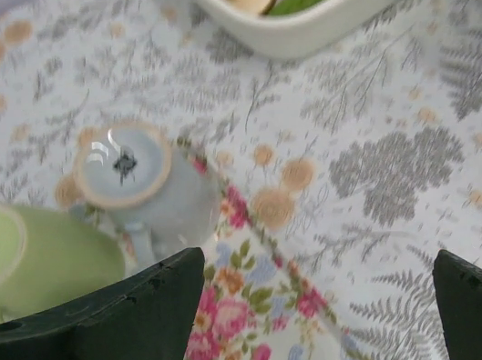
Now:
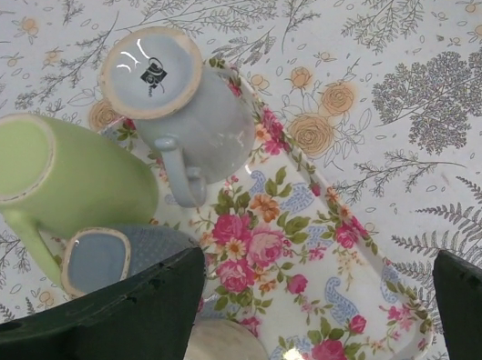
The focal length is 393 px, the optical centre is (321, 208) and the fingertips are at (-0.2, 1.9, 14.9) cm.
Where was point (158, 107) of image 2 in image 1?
[129, 197]
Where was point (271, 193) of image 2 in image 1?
[235, 265]
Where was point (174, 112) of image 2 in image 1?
[144, 202]
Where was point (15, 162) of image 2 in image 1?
out of view
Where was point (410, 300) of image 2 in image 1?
out of view
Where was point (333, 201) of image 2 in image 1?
[294, 272]
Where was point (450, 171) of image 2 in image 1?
[401, 241]
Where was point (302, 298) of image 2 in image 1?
out of view
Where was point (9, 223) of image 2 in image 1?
out of view
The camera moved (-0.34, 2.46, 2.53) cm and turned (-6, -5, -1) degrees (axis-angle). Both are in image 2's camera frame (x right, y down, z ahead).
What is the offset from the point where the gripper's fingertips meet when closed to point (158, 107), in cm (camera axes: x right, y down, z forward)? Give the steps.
In image 1: (129, 197)
Lens distortion: small
Without the rotation = (129, 197) rotated by (6, 5, 1) degrees = (169, 154)
Parallax in y = 154 - 107 = 47 px
Pixels from centre = 154 - 208 = -54 px
Depth = (focal length · move down - pixels from centre · move ahead) / parallax = (393 · 2.46 - (-54) · 2.53) / 47 = (966.78 - (-136.62)) / 47 = 1103.4 / 47 = 23.5 cm
Right of the camera = (x - centre x) · depth / focal length = (158 - 321) · 23.5 / 393 = -9.7 cm
Down from the camera = (y - centre y) · depth / focal length = (107 - 208) · 23.5 / 393 = -6.0 cm
From the fingertips = (right, down, depth) - fingertips = (-9.7, -6.0, 23.5) - (-0.2, 1.9, 14.9) = (-9.5, -7.9, 8.6) cm
Would the fingertips close on that exact spot? no
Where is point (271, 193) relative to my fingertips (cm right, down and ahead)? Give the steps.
In image 1: (235, 265)
Lens distortion: small
Without the rotation = (235, 265) rotated by (6, 5, 1) degrees = (270, 222)
Parallax in y = 222 - 193 = 29 px
Pixels from centre = 222 - 208 = 14 px
Depth = (focal length · move down - pixels from centre · move ahead) / parallax = (393 · 2.46 - 14 · 2.53) / 29 = (966.78 - 35.42) / 29 = 931.36 / 29 = 32.1 cm
Right of the camera = (x - centre x) · depth / focal length = (271 - 321) · 32.1 / 393 = -4.1 cm
Down from the camera = (y - centre y) · depth / focal length = (193 - 208) · 32.1 / 393 = -1.2 cm
From the fingertips = (right, down, depth) - fingertips = (-4.1, -1.2, 32.1) - (-0.2, 1.9, 14.9) = (-3.9, -3.1, 17.2) cm
Would the fingertips close on that exact spot? no
